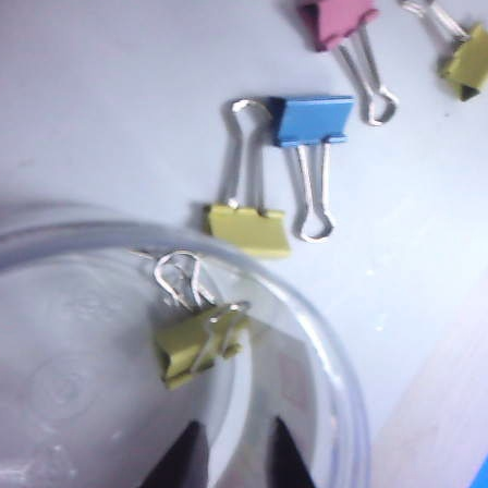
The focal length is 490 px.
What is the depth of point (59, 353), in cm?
13.2
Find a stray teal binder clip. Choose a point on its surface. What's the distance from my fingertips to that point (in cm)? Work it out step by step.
Where the fingertips would meet: pixel (239, 434), depth ≈ 9.5 cm
Stray teal binder clip: pixel (312, 121), depth ≈ 15.6 cm
Forward = object depth − fingertip depth = 15.6 − 9.5 = 6.1 cm
Right of the fingertips ≈ 1.7 cm
Down from the fingertips ≈ -7.4 cm
Total distance = √(forward² + right² + down²) = √(6.1² + 1.7² + (-7.4)²) = 9.7 cm
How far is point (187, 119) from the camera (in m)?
0.144
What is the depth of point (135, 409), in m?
0.145
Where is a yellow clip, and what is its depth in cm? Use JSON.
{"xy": [471, 65], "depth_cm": 19.0}
